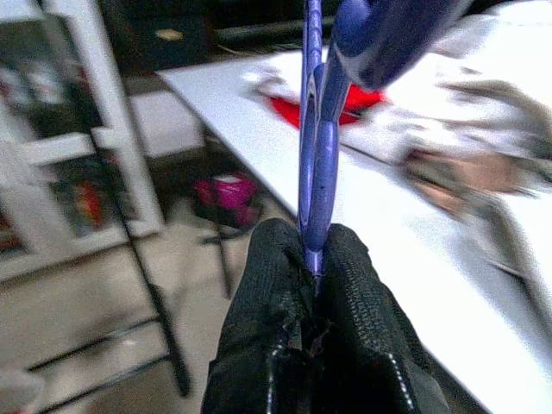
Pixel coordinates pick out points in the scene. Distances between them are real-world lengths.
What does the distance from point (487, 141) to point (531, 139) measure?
0.119 ft

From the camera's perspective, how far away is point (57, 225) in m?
1.100

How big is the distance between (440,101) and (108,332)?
102.7cm

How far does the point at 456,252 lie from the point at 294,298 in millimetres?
260

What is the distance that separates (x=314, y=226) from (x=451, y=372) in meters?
0.180

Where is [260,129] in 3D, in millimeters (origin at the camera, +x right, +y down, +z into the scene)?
(-20, -100, 466)

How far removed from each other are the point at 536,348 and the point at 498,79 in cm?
24.2

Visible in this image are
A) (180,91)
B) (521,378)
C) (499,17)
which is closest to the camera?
(521,378)

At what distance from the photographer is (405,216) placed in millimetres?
317

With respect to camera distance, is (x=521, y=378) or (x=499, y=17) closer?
(x=521, y=378)

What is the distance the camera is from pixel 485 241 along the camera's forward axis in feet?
0.919

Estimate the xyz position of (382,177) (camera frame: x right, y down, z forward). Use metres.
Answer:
(0.112, -0.029, 0.368)

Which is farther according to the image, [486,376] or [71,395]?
[71,395]

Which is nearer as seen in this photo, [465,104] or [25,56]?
[465,104]

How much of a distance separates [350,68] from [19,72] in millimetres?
1115

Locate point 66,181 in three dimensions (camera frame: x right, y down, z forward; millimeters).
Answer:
(-633, -72, 1057)

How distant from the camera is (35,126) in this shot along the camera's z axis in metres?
0.955

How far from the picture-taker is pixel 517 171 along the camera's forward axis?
1.096 ft

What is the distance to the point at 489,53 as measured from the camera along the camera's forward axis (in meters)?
0.374

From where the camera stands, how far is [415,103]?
38.2 cm

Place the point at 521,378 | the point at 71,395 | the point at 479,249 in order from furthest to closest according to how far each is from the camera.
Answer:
the point at 71,395
the point at 479,249
the point at 521,378

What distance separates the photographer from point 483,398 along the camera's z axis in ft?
0.637

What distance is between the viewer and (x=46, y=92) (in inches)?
36.76
